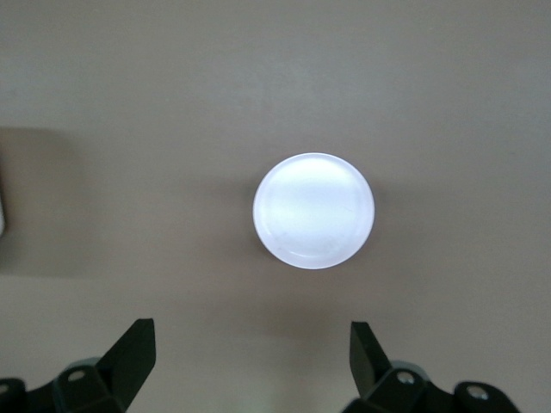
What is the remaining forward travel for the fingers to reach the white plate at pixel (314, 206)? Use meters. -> Roughly 0.359 m.
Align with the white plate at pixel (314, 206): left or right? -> Right.
